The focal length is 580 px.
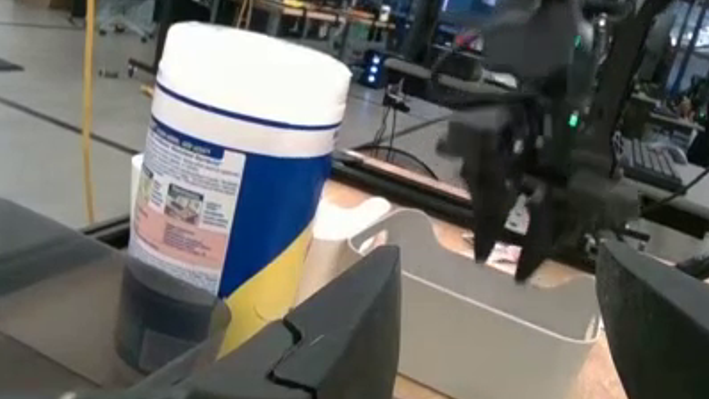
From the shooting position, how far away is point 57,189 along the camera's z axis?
243.9cm

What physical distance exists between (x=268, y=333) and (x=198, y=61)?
19.7 centimetres

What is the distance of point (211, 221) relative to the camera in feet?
0.911

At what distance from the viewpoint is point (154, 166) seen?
0.278 meters

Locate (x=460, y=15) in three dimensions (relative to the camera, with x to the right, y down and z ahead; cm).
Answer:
(18.7, -32.6, 98.6)

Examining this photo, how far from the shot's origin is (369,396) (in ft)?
0.271

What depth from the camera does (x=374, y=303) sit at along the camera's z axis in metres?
0.084

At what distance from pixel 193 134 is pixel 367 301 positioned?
0.646 ft

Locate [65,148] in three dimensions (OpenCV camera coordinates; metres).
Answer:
(-1.290, -0.237, 2.812)

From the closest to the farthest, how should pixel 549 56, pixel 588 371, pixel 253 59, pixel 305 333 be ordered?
pixel 305 333 < pixel 253 59 < pixel 549 56 < pixel 588 371

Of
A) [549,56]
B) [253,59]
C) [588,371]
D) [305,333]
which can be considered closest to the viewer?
[305,333]

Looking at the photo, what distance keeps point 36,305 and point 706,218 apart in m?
1.203

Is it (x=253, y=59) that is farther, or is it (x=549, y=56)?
(x=549, y=56)

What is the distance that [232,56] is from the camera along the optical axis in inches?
9.76

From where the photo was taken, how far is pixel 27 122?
299.8cm

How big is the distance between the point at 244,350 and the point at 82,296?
325 mm

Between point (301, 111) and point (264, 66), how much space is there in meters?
0.024

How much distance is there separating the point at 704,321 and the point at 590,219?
0.331 m

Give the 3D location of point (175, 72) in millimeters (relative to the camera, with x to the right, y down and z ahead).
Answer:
(-74, -54, 254)

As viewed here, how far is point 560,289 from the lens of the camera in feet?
1.493

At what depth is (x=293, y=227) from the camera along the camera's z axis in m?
0.288

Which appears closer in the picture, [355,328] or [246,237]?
[355,328]
